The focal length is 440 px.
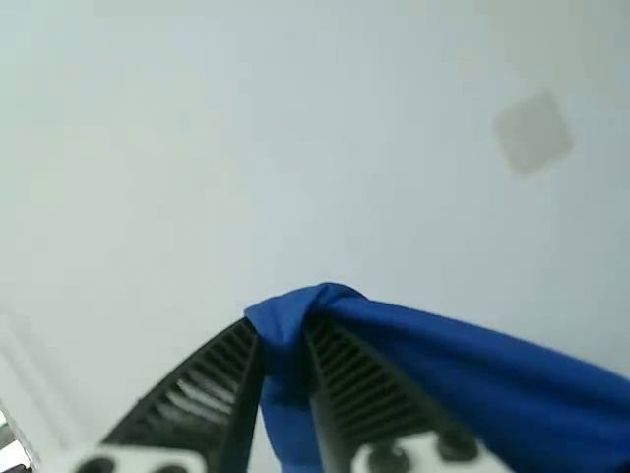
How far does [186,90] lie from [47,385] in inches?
14.52

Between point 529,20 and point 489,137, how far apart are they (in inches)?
4.45

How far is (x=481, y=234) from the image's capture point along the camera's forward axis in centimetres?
44.1

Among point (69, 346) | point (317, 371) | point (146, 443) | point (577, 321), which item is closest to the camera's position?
point (146, 443)

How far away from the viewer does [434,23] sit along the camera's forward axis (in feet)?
1.40

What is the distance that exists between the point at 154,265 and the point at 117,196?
0.270 ft

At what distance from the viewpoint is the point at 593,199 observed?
42.5cm

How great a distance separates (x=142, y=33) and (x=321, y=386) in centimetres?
45.3

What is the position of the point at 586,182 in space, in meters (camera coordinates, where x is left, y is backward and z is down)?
(-0.260, -0.425, -0.052)

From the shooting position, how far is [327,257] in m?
0.46

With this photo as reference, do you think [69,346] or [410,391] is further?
[69,346]

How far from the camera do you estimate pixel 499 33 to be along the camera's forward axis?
0.42 m

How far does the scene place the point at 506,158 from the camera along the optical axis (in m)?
0.43

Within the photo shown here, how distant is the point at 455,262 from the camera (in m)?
0.45

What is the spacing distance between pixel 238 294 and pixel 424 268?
0.20 meters

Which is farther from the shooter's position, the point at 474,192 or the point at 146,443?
the point at 474,192

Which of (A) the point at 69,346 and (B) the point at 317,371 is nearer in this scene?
(B) the point at 317,371

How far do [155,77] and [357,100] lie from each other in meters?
0.21

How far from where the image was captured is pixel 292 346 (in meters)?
0.12

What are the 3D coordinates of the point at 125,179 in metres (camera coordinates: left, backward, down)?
(0.198, -0.470, -0.061)

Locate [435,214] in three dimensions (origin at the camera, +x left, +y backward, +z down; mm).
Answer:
(-123, -446, -23)

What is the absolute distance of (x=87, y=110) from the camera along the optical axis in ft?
1.52

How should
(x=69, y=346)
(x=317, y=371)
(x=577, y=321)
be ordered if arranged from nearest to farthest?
(x=317, y=371), (x=577, y=321), (x=69, y=346)
